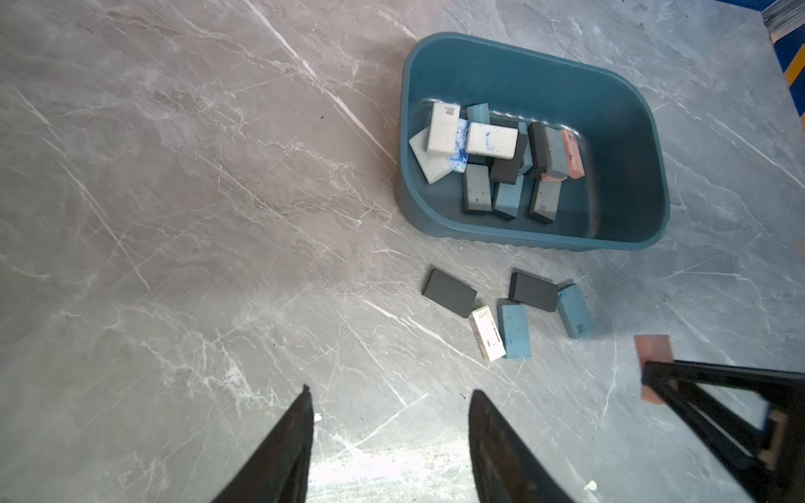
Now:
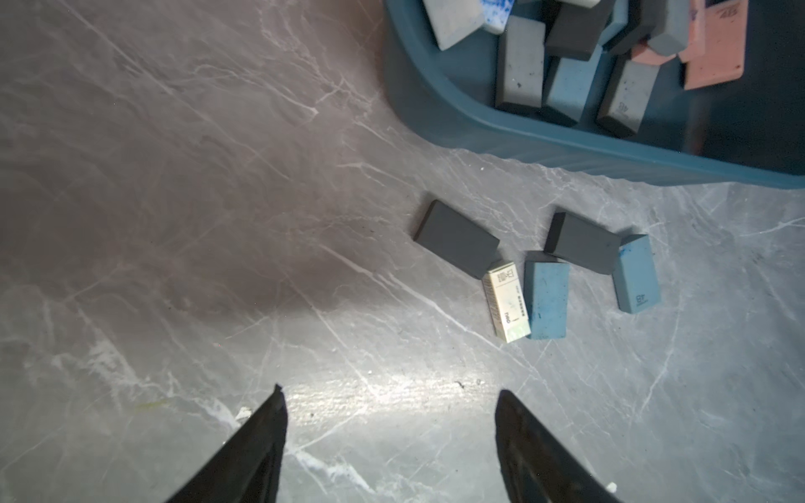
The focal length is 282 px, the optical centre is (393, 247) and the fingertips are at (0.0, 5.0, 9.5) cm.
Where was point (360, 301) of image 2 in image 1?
[390, 336]
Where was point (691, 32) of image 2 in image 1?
[570, 166]
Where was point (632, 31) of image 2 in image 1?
[536, 168]
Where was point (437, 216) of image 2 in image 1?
[435, 278]
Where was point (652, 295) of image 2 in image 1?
[588, 325]
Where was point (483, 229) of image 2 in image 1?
[466, 285]
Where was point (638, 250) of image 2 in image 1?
[571, 294]
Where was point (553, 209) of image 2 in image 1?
[511, 270]
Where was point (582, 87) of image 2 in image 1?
[515, 198]
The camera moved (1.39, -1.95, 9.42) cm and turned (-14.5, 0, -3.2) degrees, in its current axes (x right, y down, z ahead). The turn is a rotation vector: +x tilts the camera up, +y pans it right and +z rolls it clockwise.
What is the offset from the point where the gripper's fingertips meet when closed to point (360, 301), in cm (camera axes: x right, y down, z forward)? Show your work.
Same point in image 1: (390, 336)
Lens distortion: small, but non-square pixels can throw off triangulation
Depth by eye: about 15.7 cm
Right of the camera: about -1.9 cm
Down from the camera: about 2.8 cm
Offset = (right, down, depth) - fingertips = (-1.9, 2.8, 15.7) - (0.0, 5.0, 9.5) = (-1.9, -2.2, 6.2) cm
Between the fingers? no
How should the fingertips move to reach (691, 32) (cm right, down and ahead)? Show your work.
Same point in image 1: (570, 166)
Lens distortion: small
With the camera's turn undone = (570, 166) rotated by (14.5, 0, 3.2) degrees = (596, 93)
Disparity in x = 596 - 691 = -95 px
Pixels from centre = 596 - 393 = 203 px
Depth = (focal length * move right - pixels from centre * move ahead) / disparity = (282 * 1.39 - 203 * 9.42) / (-95) = (391.98 - 1912.26) / (-95) = -1520.28 / (-95) = 16.0 cm
Right of the camera: about 17.0 cm
Down from the camera: about -11.4 cm
Offset = (right, down, depth) - fingertips = (17.0, -11.4, 16.0) - (0.0, 5.0, 9.5) = (17.0, -16.4, 6.5) cm
Between the fingers? no
